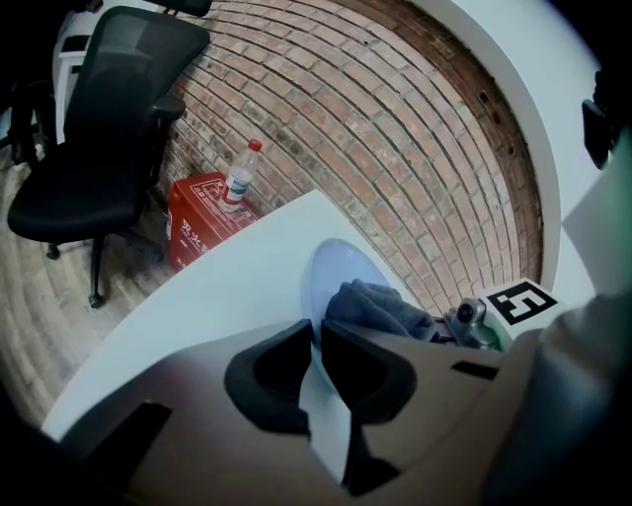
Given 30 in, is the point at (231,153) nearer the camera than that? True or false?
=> true
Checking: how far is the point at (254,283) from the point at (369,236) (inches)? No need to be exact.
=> about 17 in
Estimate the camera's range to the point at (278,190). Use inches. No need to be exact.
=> about 19 in
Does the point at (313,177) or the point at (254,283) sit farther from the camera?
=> the point at (313,177)
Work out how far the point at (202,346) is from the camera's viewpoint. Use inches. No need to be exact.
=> about 3 in
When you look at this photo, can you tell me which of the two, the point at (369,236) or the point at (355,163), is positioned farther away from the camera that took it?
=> the point at (369,236)
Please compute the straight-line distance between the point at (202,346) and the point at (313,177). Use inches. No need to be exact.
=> about 18 in
